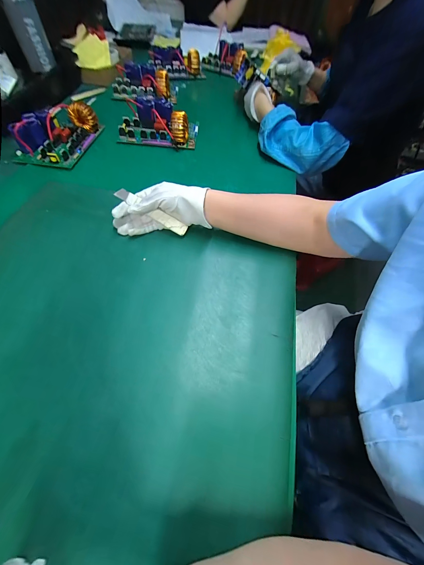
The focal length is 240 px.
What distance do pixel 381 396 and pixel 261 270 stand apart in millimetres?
224

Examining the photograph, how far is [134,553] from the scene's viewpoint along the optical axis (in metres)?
0.224

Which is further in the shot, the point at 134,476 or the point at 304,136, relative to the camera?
the point at 304,136

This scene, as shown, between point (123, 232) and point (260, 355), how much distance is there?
31.1 cm

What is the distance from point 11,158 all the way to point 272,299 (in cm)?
63.6

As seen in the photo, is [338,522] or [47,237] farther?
[47,237]

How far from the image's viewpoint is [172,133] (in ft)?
1.836

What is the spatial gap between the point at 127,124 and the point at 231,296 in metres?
0.539

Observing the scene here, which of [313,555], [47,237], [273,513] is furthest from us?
[47,237]

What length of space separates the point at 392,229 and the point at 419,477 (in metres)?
0.241

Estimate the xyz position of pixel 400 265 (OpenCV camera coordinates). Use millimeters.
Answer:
(194, -17, 245)

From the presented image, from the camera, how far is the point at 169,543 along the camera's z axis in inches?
9.01

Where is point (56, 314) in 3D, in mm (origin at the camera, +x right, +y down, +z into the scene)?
(-226, 46, 349)

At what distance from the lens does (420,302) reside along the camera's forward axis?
0.231 metres

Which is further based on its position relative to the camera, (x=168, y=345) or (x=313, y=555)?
(x=168, y=345)

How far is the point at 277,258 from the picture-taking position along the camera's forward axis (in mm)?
411

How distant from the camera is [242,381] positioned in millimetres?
314

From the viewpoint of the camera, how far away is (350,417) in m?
0.338

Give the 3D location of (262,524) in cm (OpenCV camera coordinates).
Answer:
(5.0, 23.9, 23.9)

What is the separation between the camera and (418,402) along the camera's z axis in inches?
8.71

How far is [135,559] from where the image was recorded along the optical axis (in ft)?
0.728

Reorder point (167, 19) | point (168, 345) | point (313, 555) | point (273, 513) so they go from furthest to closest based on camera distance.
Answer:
point (167, 19) > point (168, 345) > point (273, 513) > point (313, 555)

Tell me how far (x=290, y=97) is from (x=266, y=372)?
92.9 cm
